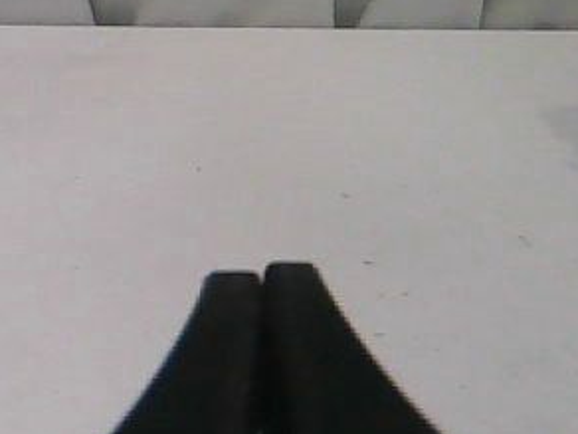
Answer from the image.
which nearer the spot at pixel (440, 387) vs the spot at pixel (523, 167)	the spot at pixel (440, 387)
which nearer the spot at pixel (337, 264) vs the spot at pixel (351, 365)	the spot at pixel (351, 365)
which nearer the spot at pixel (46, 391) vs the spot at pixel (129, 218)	the spot at pixel (46, 391)
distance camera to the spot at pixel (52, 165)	534 mm
